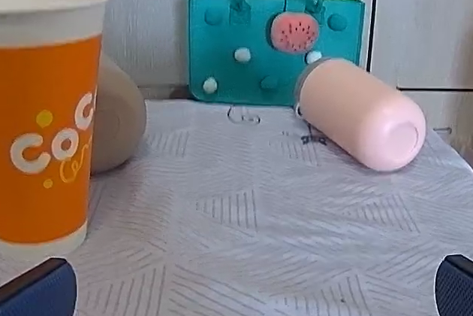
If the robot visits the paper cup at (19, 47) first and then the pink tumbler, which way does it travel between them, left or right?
right
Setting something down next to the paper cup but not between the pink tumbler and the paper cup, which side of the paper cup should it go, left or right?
left
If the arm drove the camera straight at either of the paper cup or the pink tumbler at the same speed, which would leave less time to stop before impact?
the paper cup
